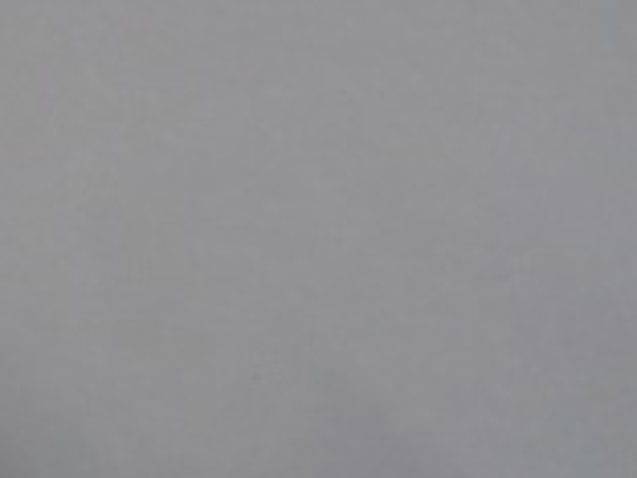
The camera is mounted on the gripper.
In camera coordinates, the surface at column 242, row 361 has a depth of 17.8cm.
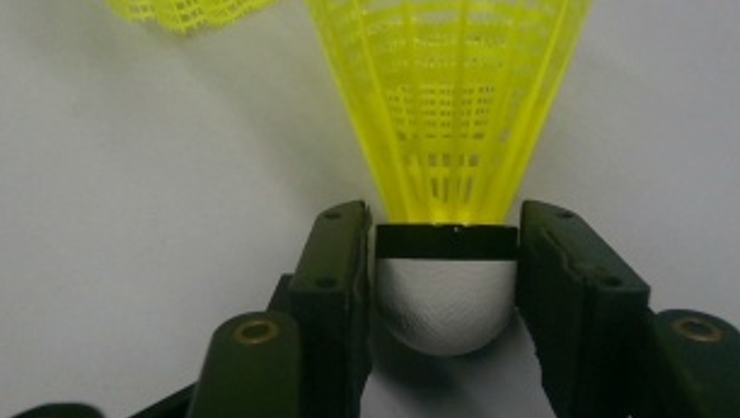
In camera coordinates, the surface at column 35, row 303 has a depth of 10.9cm.
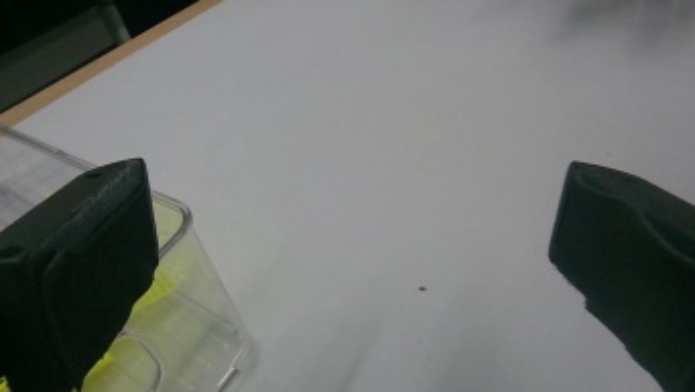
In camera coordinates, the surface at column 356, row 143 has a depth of 27.4cm.
